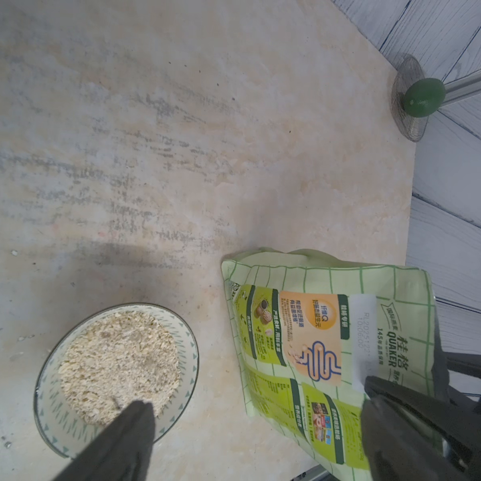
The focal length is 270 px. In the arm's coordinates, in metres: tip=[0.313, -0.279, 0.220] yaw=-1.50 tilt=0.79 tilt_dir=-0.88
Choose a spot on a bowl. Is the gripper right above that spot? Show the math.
Bowl: pixel (67, 433)
Where the gripper would land: (125, 314)
Error right in the image ≈ -0.042 m
Error up in the image ≈ -0.074 m
Image right, in the arm's axes = (cos(yaw), sin(yaw)) = (cos(-1.50), sin(-1.50)) = (0.071, -0.997)
Image up, in the arm's axes = (-sin(yaw), cos(yaw)) = (0.997, 0.071)
Move = error right * image right + error up * image up = -0.042 * (0.071, -0.997) + (-0.074) * (0.997, 0.071) = (-0.077, 0.037) m
Goal = tip + move = (0.313, -0.279) + (-0.077, 0.037) = (0.236, -0.242) m
Distance to move = sqrt((-0.077)^2 + 0.037^2) = 0.085 m
Lined up (within 0.02 m)? 0.085 >= 0.02, so no
